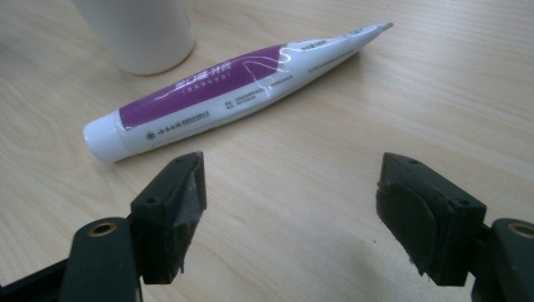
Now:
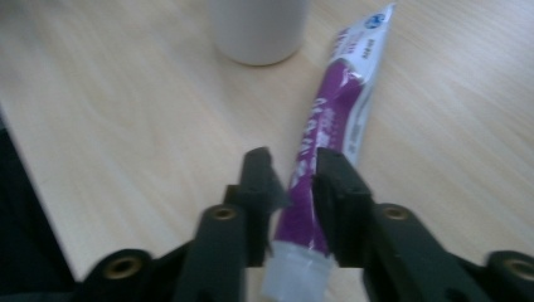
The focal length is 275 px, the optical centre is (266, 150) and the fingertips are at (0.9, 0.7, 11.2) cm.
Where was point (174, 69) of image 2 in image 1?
[88, 97]
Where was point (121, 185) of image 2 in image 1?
[44, 197]
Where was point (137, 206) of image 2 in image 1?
[60, 209]
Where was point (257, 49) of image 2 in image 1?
[148, 56]
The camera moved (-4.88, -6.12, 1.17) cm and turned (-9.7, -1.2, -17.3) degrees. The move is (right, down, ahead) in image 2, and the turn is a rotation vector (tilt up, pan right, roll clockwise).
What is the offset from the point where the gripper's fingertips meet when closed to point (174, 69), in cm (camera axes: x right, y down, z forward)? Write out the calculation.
Same point in image 1: (88, 97)
Lens distortion: small
Without the rotation = (88, 97) rotated by (9.7, 1.2, 17.3) degrees = (117, -5)
Shift in y = -5 - 69 = -74 px
Pixels from centre = -5 - 150 = -155 px
Depth = (focal length * move down - pixels from centre * move ahead) / shift = (275 * (-6.12) - (-155) * 1.17) / (-74) = (-1683 - (-181.35)) / (-74) = -1501.65 / (-74) = 20.3 cm
Right of the camera = (x - centre x) * depth / focal length = (174 - 266) * 20.3 / 275 = -6.8 cm
Down from the camera = (y - centre y) * depth / focal length = (69 - 150) * 20.3 / 275 = -6.0 cm
From the fingertips = (right, down, depth) - fingertips = (-6.8, -6.0, 20.3) - (0.9, 0.7, 11.2) = (-7.7, -6.7, 9.1) cm
If I closed now, would that point be between the fingertips? no
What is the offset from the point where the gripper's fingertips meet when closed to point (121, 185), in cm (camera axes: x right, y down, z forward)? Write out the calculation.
Same point in image 1: (44, 197)
Lens distortion: small
Without the rotation = (44, 197) rotated by (9.7, 1.2, 17.3) degrees = (55, 84)
Shift in y = 84 - 185 = -101 px
Pixels from centre = 84 - 150 = -66 px
Depth = (focal length * move down - pixels from centre * move ahead) / shift = (275 * (-6.12) - (-66) * 1.17) / (-101) = (-1683 - (-77.22)) / (-101) = -1605.78 / (-101) = 15.9 cm
Right of the camera = (x - centre x) * depth / focal length = (121 - 266) * 15.9 / 275 = -8.4 cm
Down from the camera = (y - centre y) * depth / focal length = (185 - 150) * 15.9 / 275 = 2.0 cm
From the fingertips = (right, down, depth) - fingertips = (-8.4, 2.0, 15.9) - (0.9, 0.7, 11.2) = (-9.3, 1.3, 4.7) cm
If I closed now, would that point be between the fingertips? no
